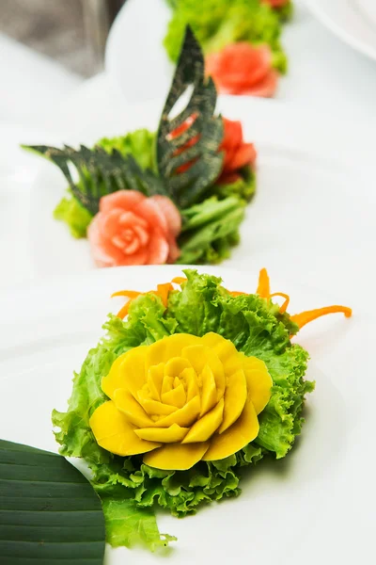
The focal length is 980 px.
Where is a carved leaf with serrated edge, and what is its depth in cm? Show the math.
Pixel: (191, 136)
Endpoints: (185, 207), (191, 30)
Size in pixels = sqrt((191 - 185)**2 + (207 - 30)**2) = 177 px
Real size ~ 11.7 cm
Depth = focal length * real size / size in pixels = 980 * 11.7 / 177 = 64.8 cm
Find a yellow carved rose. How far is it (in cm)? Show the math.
Pixel: (182, 401)
Endpoints: (90, 420), (271, 382)
Size in pixels = sqrt((271 - 90)**2 + (420 - 382)**2) = 185 px
Real size ~ 8.4 cm
Depth = focal length * real size / size in pixels = 980 * 8.4 / 185 = 44.5 cm
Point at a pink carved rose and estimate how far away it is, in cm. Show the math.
Pixel: (134, 230)
Endpoints: (87, 234), (180, 225)
Size in pixels = sqrt((180 - 87)**2 + (234 - 225)**2) = 93 px
Real size ~ 6.0 cm
Depth = focal length * real size / size in pixels = 980 * 6.0 / 93 = 63.2 cm
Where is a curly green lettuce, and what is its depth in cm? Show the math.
Pixel: (203, 477)
Endpoints: (107, 540), (263, 300)
Size in pixels = sqrt((263 - 107)**2 + (540 - 300)**2) = 286 px
Real size ~ 13.3 cm
Depth = focal length * real size / size in pixels = 980 * 13.3 / 286 = 45.6 cm
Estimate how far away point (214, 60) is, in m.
0.776
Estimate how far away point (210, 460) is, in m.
0.443
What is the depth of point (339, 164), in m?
0.683
